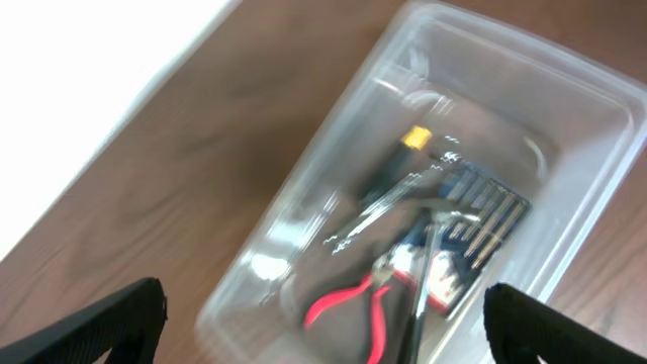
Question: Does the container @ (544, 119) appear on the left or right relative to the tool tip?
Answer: Easy: right.

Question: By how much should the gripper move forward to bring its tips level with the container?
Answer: 0.211 m along the approach axis.

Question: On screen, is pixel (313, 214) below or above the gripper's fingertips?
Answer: Pixel (313, 214) appears above the gripper's fingertips in the 2D image.

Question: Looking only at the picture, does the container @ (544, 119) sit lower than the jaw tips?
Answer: No.

